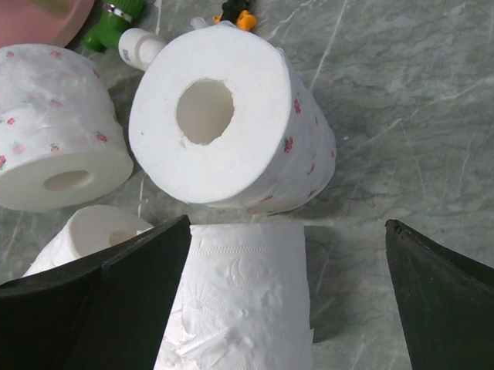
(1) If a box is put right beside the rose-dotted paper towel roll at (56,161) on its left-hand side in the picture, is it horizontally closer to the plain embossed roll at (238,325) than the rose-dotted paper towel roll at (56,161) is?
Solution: No.
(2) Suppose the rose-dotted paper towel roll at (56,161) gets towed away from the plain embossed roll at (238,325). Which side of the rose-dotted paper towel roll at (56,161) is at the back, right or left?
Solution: Right.
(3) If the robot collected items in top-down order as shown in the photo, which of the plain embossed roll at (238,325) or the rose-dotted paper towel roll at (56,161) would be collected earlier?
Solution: The rose-dotted paper towel roll.
